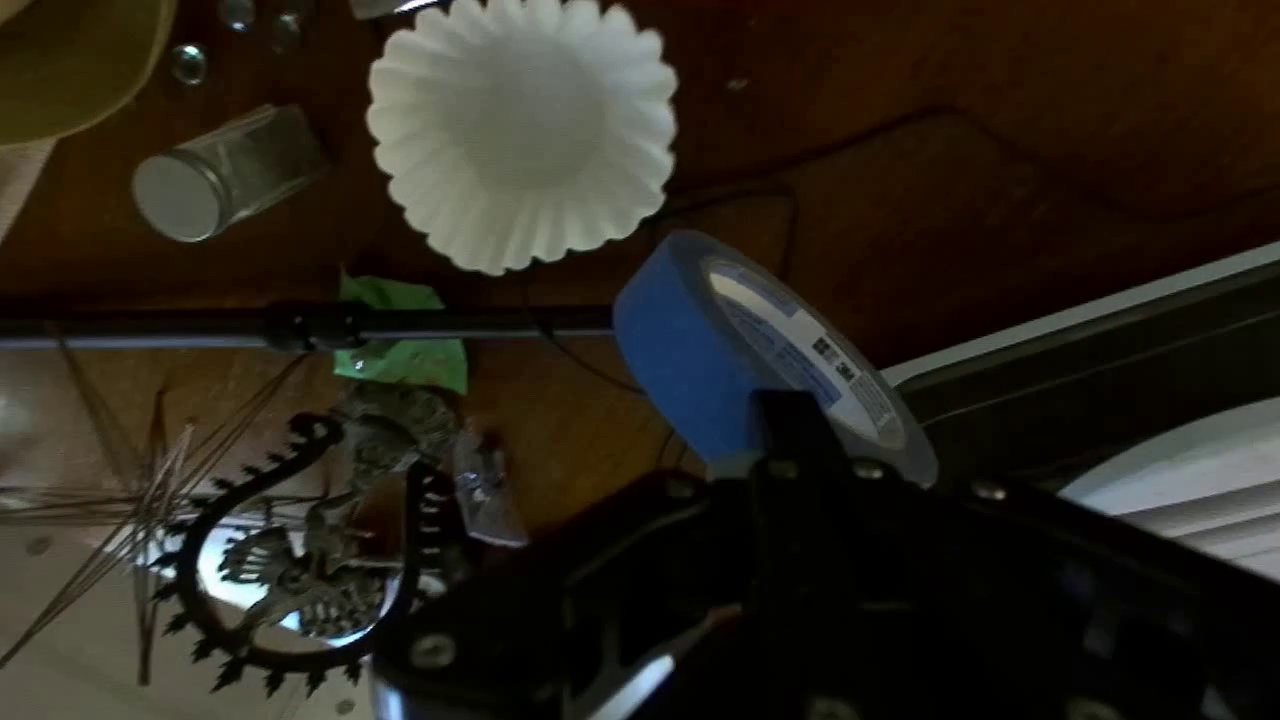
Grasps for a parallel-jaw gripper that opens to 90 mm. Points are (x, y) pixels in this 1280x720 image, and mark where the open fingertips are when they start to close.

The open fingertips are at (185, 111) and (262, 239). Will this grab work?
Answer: Yes

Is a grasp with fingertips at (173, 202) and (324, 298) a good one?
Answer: No

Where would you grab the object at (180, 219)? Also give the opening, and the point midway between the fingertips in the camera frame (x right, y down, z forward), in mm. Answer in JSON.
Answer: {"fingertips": [[172, 122], [252, 238]], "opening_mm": 65, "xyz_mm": [-223, -94, 380]}

